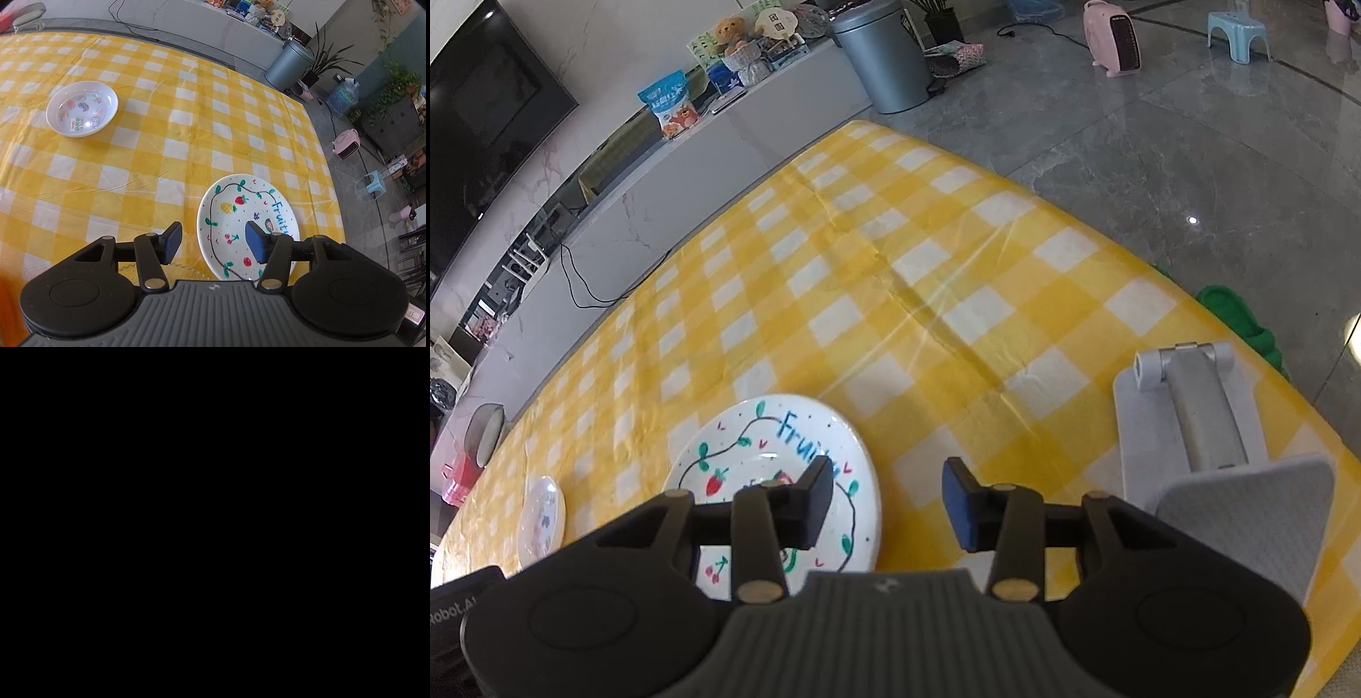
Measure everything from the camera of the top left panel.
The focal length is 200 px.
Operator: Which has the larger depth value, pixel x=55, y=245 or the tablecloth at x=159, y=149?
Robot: tablecloth at x=159, y=149
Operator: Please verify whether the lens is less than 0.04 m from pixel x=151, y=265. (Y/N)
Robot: N.
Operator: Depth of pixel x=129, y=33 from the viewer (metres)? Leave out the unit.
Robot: 1.023
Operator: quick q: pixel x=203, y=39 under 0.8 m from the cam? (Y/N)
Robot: N.
